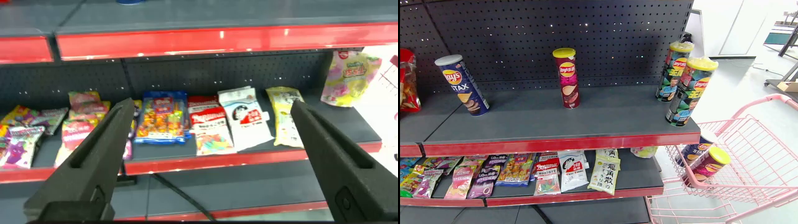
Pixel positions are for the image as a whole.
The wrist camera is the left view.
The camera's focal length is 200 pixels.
Q1. Under 1000 mm from the camera, the snack bags at (205, 124)? True or false?
A1. true

Q2. Identify the one closer to the camera: pixel (108, 38) or pixel (124, 64).
A2. pixel (108, 38)

Q3. How far would I have to move to get from pixel (108, 38) to pixel (319, 207) in a straight line? Measure in mm.
A3. 1118 mm

Q4. From this vantage point, how far off is pixel (137, 152)? Measure in mm.
A4. 638 mm

